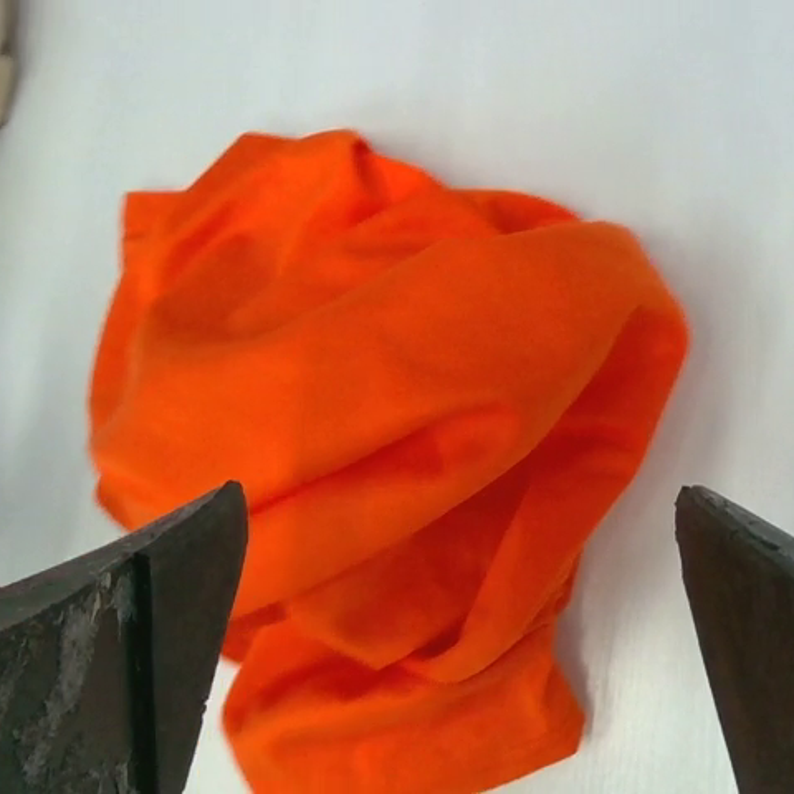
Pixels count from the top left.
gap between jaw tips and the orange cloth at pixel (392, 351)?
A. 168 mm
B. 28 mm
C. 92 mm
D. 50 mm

C

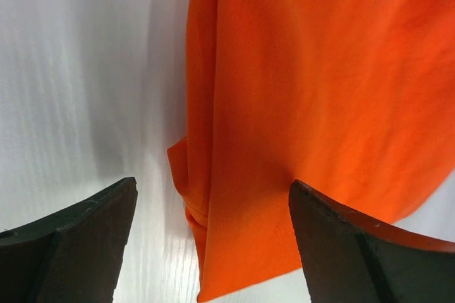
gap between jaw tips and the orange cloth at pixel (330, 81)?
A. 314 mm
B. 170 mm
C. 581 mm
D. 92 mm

D

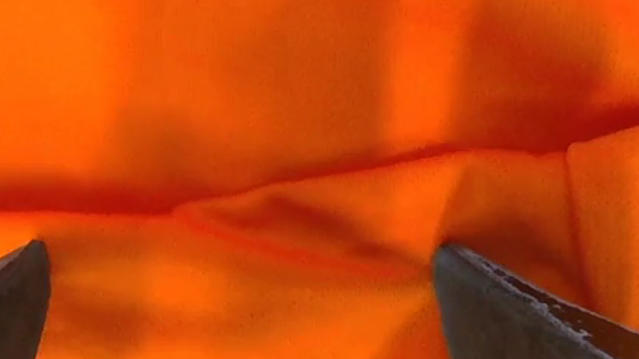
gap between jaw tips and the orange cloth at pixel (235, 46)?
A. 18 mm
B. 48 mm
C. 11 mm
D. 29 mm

B

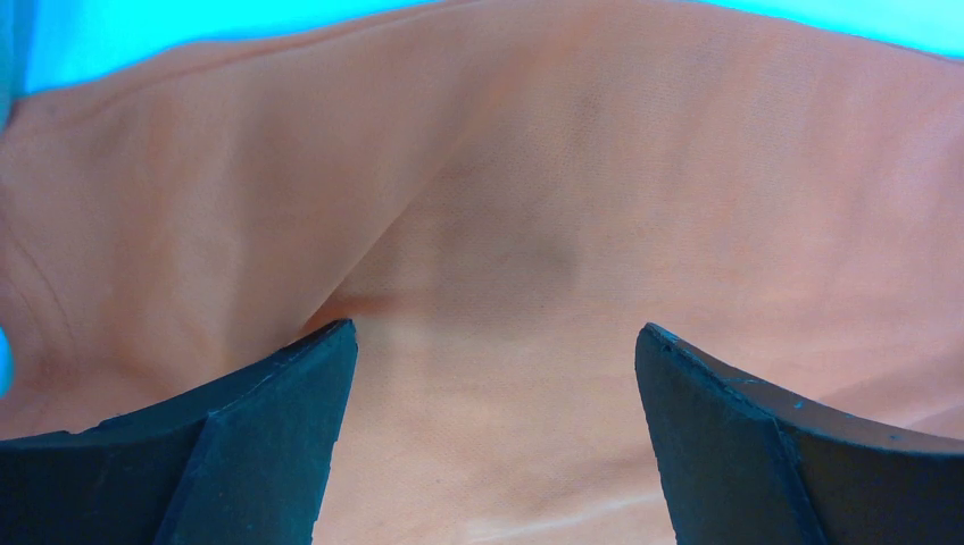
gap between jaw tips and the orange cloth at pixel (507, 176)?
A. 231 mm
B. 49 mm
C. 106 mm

B

